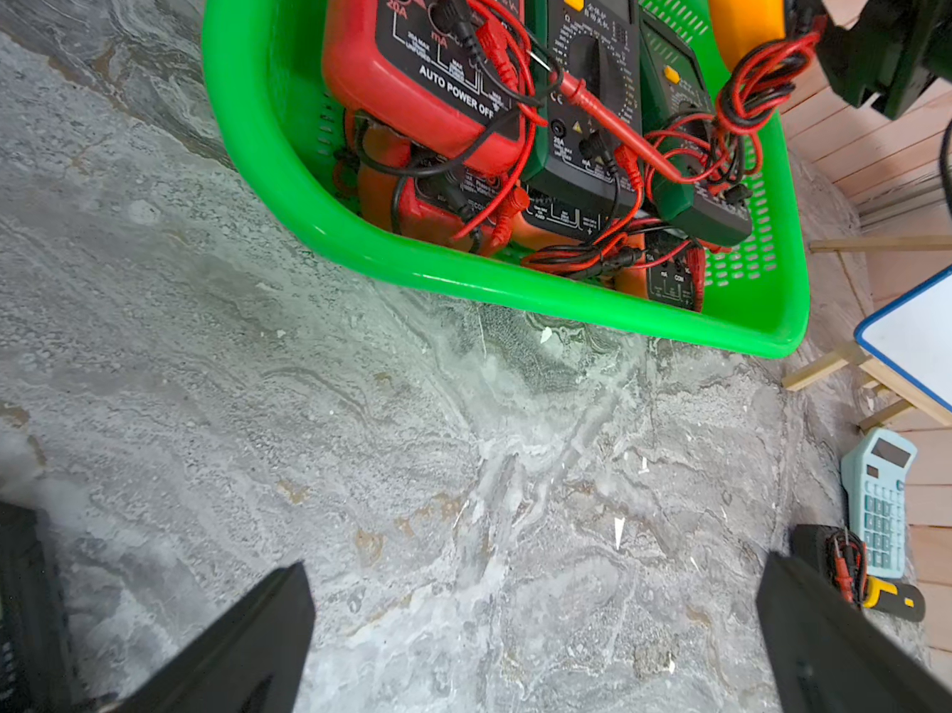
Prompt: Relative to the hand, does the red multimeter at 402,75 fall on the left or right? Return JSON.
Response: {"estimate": "left"}

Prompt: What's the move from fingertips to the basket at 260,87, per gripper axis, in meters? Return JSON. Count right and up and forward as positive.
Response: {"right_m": -0.084, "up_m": 0.079, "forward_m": 0.097}

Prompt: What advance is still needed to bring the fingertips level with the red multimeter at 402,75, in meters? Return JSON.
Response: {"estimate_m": 0.117}

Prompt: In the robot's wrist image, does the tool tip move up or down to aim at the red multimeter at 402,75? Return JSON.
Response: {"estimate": "up"}

